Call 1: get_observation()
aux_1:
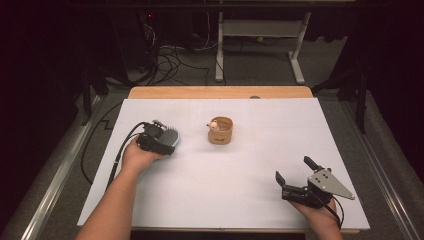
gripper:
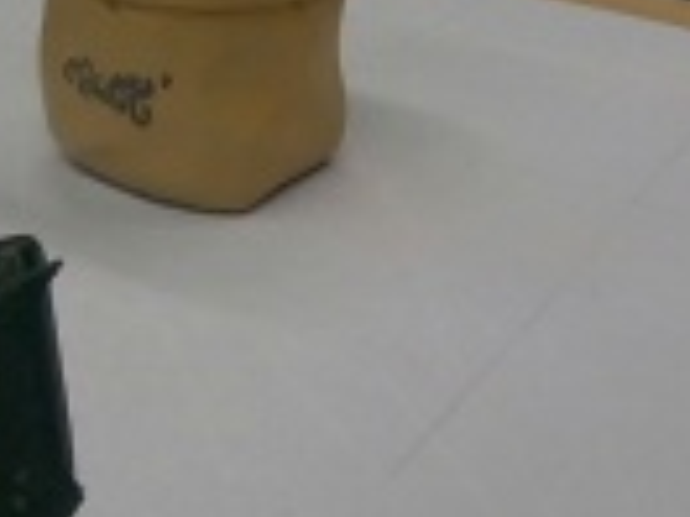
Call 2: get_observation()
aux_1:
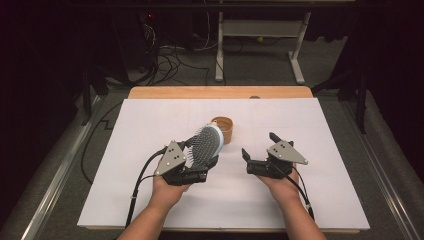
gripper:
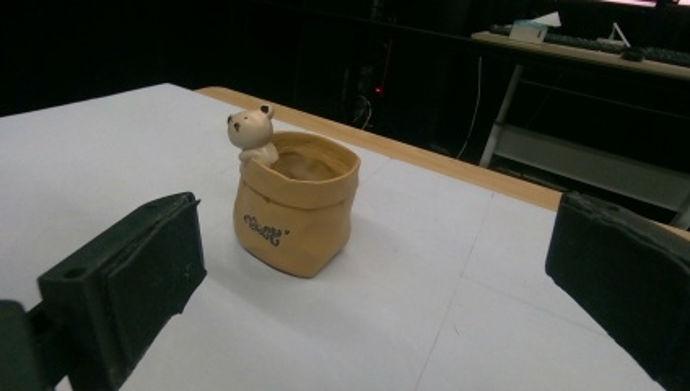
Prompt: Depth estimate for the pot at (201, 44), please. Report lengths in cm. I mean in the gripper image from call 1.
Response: about 29.3cm

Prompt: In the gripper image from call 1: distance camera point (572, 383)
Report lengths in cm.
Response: about 25.6cm

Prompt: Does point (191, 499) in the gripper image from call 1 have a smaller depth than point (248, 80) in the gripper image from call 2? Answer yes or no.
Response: yes

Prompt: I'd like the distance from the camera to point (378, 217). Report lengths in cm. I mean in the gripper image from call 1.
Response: about 32.1cm

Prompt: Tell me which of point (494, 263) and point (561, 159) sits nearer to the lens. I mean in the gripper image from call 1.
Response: point (494, 263)

